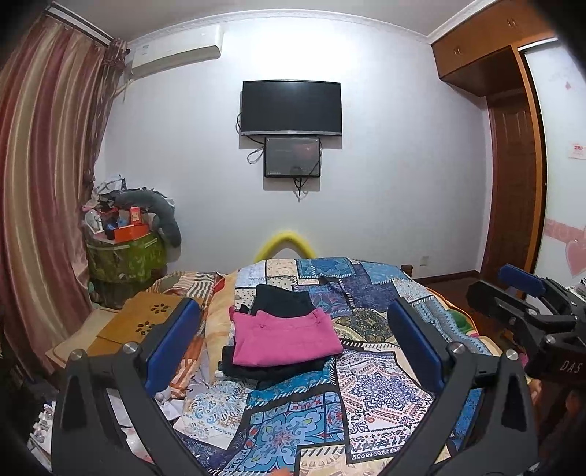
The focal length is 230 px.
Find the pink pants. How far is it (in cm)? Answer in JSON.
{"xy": [284, 339], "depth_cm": 51.3}
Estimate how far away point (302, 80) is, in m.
1.375
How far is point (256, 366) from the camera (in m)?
0.442
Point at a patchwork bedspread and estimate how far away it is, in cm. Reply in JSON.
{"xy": [370, 388], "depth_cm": 34.0}
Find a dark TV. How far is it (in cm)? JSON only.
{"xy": [290, 106], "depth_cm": 142.0}
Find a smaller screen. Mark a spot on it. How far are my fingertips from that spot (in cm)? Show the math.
Where the fingertips would meet: pixel (294, 295), depth ≈ 13.1 cm
Smaller screen: pixel (293, 156), depth ≈ 150.8 cm
Forward = object depth - fingertip depth = 150.8 - 13.1 = 137.7 cm
Right of the fingertips ≈ -0.3 cm
Down from the fingertips ≈ -59.3 cm
Total distance = sqrt(forward^2 + right^2 + down^2) = sqrt(137.7^2 + (-0.3)^2 + (-59.3)^2) = 149.9 cm
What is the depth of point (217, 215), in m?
1.648
